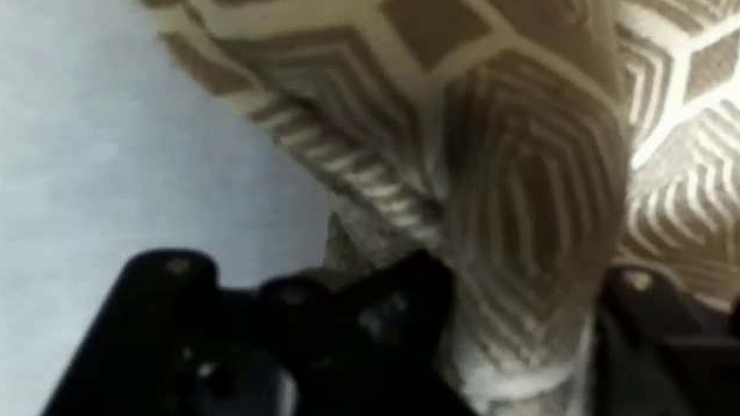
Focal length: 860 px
depth of the surface at (162, 59) (millimeters): 364
the surface at (32, 388) distance to camera (millimeters): 383
depth margin the surface at (235, 233) over the surface at (489, 375) (millimeters): 290
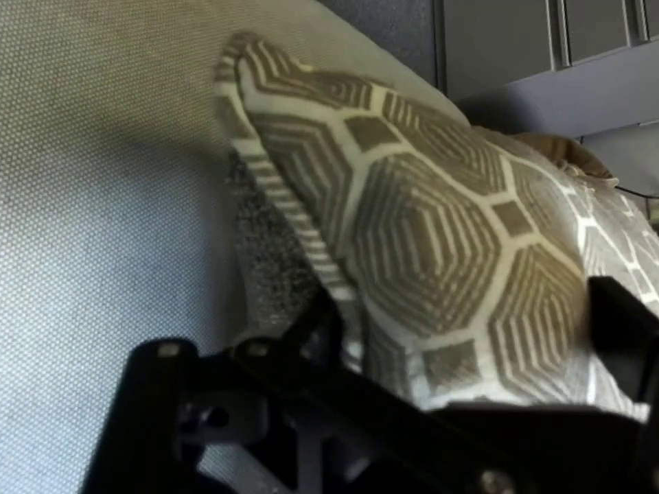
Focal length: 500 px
depth of the couch seat seen at (52, 227) (millimeters): 164
the surface at (504, 114) distance to camera (millimeters): 1255
depth margin the surface at (204, 228) over the surface at (375, 298) (millimeters): 83
